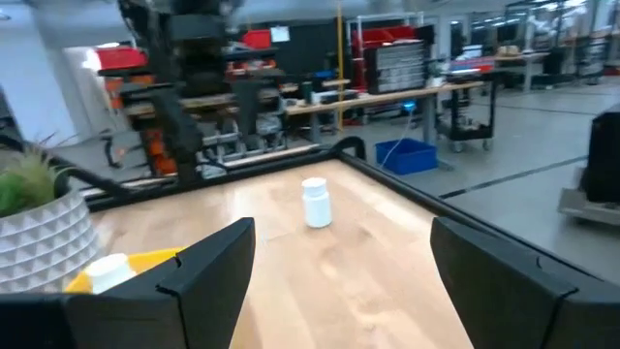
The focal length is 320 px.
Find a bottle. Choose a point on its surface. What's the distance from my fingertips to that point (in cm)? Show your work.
Where the fingertips would meet: pixel (341, 229), depth ≈ 10.9 cm
Bottle: pixel (317, 205), depth ≈ 47.5 cm
Forward = object depth − fingertip depth = 47.5 − 10.9 = 36.6 cm
Right of the fingertips ≈ -0.2 cm
Down from the fingertips ≈ 2.5 cm
Straight-line distance = √(forward² + right² + down²) = √(36.6² + (-0.2)² + 2.5²) = 36.7 cm
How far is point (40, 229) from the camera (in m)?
0.35
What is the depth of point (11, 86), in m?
4.07
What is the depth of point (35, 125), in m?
4.27
